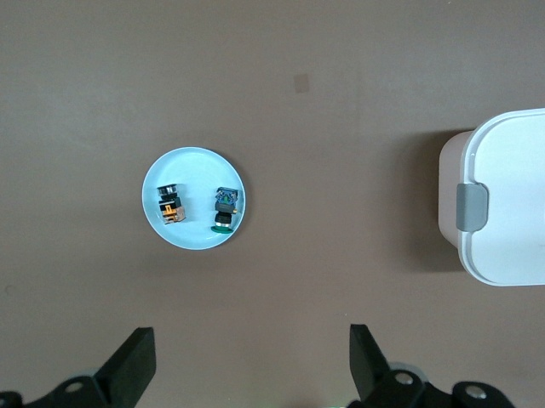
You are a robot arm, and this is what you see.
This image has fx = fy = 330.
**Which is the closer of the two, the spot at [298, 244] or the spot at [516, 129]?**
the spot at [516, 129]

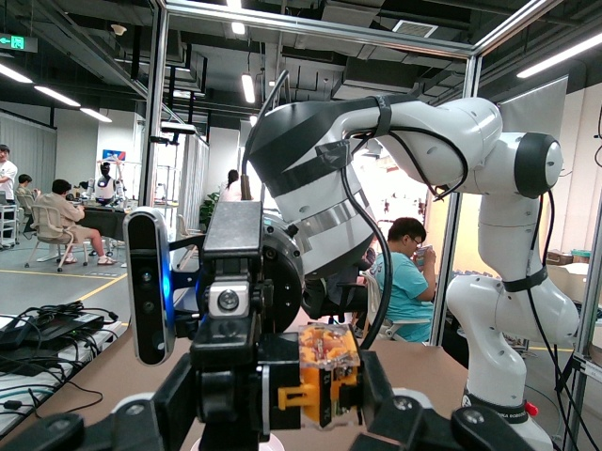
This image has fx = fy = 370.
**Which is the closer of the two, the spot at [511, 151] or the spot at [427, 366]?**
the spot at [511, 151]

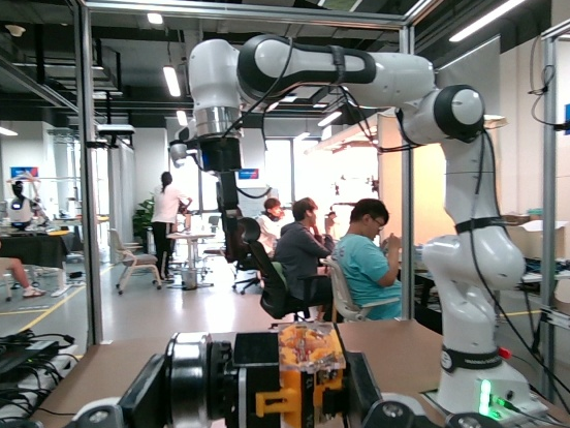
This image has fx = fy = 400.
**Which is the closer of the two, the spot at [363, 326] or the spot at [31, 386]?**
the spot at [31, 386]

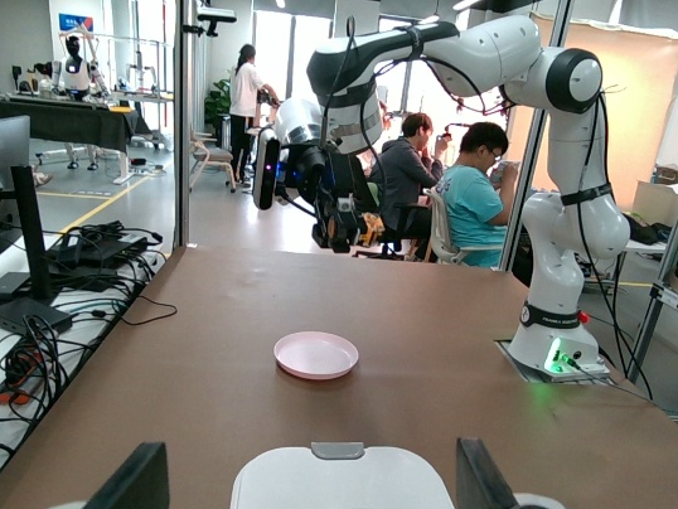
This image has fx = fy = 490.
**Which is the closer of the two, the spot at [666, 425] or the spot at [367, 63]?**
the spot at [367, 63]

